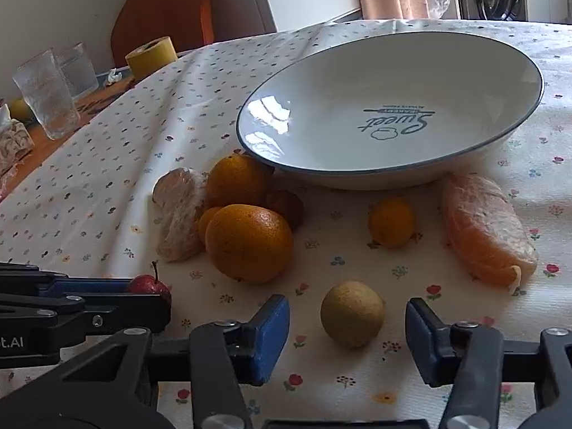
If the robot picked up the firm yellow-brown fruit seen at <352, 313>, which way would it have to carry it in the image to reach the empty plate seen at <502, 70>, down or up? Up.
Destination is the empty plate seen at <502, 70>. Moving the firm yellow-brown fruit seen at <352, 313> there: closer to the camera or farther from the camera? Farther.
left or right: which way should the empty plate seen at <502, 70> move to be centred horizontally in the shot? Left.
